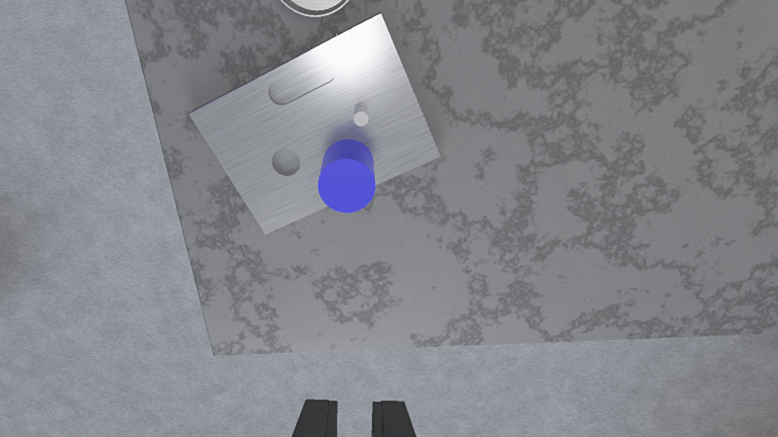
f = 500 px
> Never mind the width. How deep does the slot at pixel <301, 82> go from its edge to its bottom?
About 0.3 inches.
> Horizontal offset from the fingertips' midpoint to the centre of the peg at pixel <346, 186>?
About 2.1 inches.
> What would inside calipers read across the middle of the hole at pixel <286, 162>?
About 1.1 inches.
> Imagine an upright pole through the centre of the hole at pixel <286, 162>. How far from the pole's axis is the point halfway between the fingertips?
About 3.4 inches.
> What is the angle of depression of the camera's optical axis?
About 65°.
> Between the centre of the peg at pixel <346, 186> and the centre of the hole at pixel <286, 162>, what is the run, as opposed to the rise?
About 2.4 inches.
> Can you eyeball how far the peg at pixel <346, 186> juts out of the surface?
About 2.3 inches.
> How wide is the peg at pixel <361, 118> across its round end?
About 0.5 inches.
